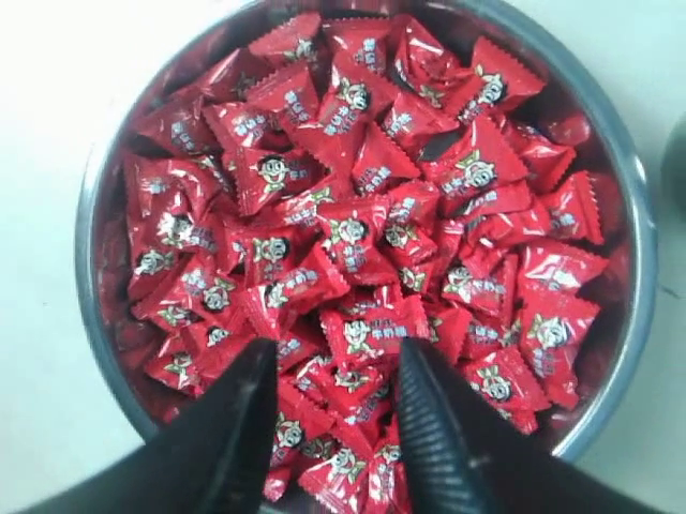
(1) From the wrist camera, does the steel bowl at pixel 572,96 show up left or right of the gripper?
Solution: Right
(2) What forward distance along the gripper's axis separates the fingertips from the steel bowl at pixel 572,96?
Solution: 0.091 m
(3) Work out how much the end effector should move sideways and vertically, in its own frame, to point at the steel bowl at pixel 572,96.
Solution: 0.083 m right, 0.052 m up
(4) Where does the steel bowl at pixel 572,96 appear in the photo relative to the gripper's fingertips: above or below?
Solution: Above
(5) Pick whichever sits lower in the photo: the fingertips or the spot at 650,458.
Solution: The spot at 650,458
